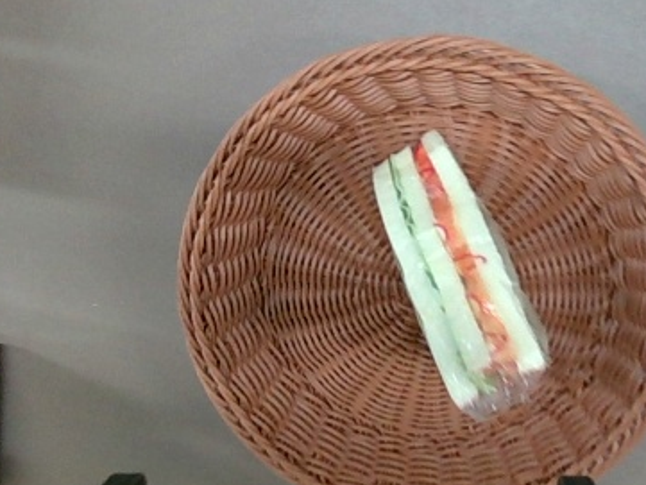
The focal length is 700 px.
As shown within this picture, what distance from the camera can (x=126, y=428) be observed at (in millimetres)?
515

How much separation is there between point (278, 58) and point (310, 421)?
0.754 ft

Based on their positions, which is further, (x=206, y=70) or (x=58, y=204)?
(x=58, y=204)

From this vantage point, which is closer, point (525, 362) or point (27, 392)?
point (525, 362)

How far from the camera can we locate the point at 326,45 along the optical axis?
0.418 metres

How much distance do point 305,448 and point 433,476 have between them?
0.279 ft

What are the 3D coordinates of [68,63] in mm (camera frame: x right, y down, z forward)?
(-155, -110, 453)

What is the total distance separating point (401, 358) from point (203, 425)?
158 millimetres

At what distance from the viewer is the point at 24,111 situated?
18.42 inches

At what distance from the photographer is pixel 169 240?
47.0cm

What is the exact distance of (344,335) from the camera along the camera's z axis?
1.464 ft

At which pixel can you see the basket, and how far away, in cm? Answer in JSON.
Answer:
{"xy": [299, 344], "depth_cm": 45.9}

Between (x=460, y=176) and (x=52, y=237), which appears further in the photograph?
(x=52, y=237)

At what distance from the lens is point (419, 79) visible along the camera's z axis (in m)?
0.374

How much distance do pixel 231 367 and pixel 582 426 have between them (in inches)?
8.59

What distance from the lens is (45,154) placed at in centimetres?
47.2

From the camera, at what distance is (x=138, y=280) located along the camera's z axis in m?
0.482

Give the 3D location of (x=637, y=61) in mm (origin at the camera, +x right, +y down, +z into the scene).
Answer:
(182, -105, 384)
